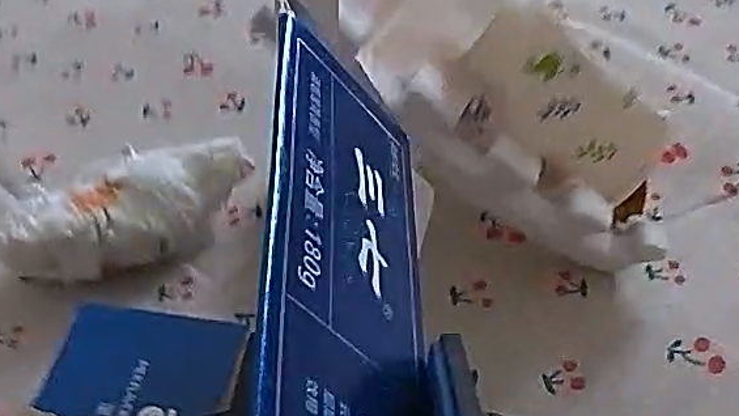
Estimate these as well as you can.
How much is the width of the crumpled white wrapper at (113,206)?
~3.8 cm
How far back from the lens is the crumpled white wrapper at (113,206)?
~25.4 cm
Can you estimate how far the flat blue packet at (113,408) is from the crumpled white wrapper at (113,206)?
~7.3 cm
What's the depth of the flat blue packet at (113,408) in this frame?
~20.6 cm
